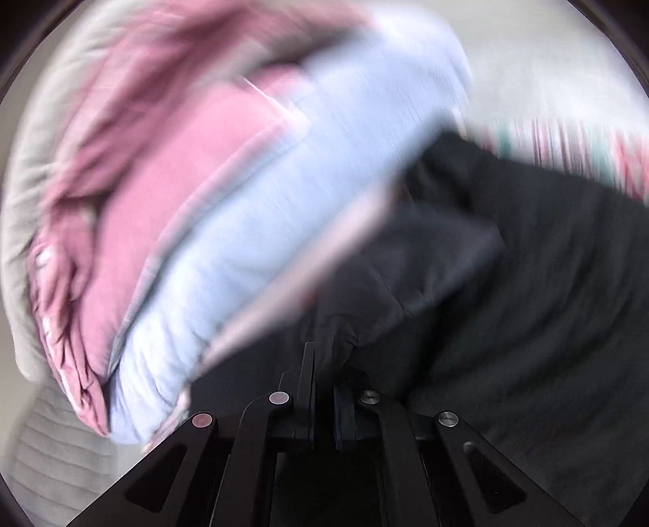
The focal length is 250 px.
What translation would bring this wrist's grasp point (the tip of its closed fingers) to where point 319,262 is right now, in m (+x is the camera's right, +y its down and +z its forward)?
(-0.008, -0.057, 0.147)

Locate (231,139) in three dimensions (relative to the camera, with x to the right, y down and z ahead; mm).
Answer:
(-88, -132, 193)

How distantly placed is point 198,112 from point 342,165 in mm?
164

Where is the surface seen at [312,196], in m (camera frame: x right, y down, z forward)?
(-0.013, -0.083, 0.237)

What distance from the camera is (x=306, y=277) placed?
282mm

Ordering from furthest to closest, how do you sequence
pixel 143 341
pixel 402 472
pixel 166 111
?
pixel 143 341, pixel 166 111, pixel 402 472

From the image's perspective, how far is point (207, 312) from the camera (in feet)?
0.95

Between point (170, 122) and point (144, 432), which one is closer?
point (170, 122)

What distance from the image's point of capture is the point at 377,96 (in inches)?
7.91

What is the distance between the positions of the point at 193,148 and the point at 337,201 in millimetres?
158

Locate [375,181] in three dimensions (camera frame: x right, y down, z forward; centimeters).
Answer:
(5.0, -10.0, 23.5)

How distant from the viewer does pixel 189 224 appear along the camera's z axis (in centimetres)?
23.5

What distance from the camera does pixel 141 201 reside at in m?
0.21

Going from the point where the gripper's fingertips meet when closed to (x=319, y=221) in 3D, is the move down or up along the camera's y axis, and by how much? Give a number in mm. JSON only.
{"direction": "up", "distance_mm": 97}

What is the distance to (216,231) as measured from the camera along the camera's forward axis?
24.7 centimetres

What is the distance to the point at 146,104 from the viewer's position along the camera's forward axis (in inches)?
5.81

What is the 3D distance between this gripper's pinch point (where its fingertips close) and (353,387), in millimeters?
45

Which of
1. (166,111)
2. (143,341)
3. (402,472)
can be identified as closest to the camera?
(402,472)

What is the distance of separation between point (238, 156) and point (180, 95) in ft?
0.35

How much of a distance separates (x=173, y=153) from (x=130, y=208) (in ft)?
0.28

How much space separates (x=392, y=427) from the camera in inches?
2.43

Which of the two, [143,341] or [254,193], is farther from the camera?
[143,341]

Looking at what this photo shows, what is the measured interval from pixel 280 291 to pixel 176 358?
0.678 feet

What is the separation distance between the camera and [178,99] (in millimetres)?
169

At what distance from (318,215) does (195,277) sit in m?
0.16

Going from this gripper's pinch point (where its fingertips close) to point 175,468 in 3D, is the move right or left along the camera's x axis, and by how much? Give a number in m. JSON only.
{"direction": "left", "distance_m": 0.042}
